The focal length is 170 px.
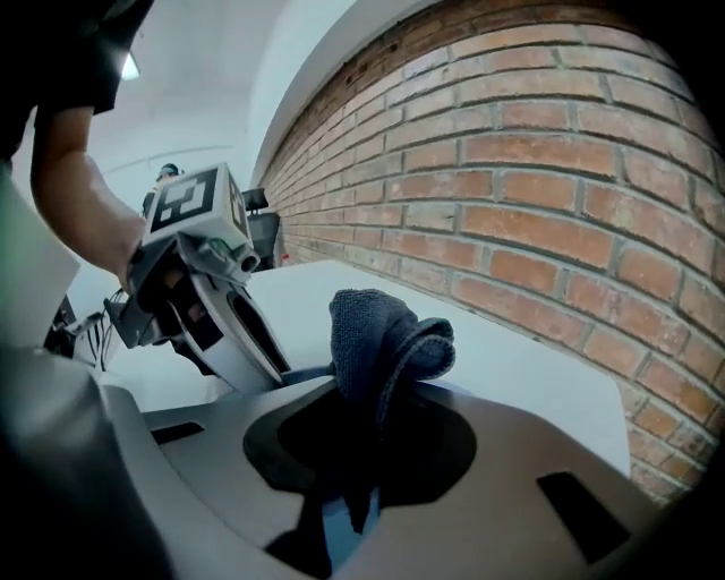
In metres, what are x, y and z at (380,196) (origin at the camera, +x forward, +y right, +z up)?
(0.379, 0.040, 0.228)

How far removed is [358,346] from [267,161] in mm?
1656

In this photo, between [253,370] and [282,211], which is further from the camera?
[282,211]

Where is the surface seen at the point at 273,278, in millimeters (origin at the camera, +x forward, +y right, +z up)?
(455, -255, 38)

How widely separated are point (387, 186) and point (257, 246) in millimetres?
1112

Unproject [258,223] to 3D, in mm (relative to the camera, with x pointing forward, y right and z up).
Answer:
(1101, -769, 499)

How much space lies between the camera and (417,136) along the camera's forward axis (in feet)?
0.85

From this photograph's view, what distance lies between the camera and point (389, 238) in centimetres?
39.4

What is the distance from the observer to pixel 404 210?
13.29 inches

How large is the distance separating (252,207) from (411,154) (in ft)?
4.39

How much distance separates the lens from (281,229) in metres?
1.19

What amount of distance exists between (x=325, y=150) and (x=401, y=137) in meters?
0.36

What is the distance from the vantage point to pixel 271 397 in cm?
6.8

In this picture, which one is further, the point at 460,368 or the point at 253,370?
the point at 460,368

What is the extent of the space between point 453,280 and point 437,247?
0.223 feet

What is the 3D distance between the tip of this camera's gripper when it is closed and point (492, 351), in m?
0.20

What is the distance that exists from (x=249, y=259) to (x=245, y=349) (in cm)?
9.1

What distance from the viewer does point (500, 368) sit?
0.542 ft

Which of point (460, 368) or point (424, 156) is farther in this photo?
point (424, 156)

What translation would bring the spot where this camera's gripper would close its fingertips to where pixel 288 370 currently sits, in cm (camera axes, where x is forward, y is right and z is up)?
(1.8, -5.4, -1.1)

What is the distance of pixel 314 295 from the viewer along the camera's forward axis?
357mm

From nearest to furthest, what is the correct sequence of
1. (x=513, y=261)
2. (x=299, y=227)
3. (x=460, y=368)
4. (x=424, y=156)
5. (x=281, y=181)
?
1. (x=460, y=368)
2. (x=513, y=261)
3. (x=424, y=156)
4. (x=299, y=227)
5. (x=281, y=181)

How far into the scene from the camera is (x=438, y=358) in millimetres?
96

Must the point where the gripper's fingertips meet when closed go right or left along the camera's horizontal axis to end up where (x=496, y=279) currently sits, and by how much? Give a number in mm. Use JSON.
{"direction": "right", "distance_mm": 217}

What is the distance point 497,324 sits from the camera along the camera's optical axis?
9.44 inches

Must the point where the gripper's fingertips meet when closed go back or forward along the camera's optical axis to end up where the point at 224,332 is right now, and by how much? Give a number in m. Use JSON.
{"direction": "back", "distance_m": 0.023}

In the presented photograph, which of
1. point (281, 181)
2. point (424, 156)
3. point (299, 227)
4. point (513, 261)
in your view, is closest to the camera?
point (513, 261)
